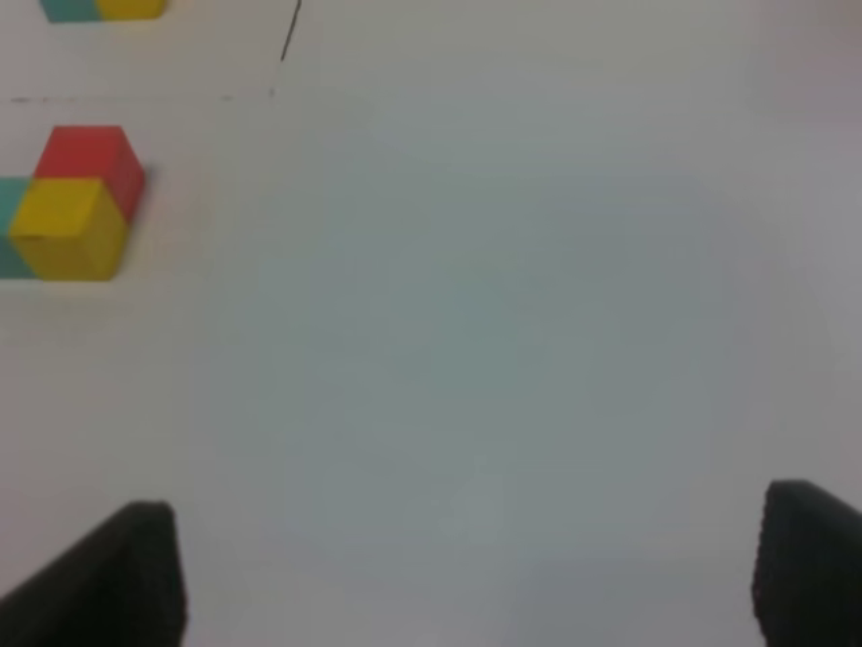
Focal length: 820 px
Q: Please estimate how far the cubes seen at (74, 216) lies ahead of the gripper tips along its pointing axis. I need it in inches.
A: Approximately 12.8in.
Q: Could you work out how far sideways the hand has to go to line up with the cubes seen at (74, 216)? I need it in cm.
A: Left 17.9cm.
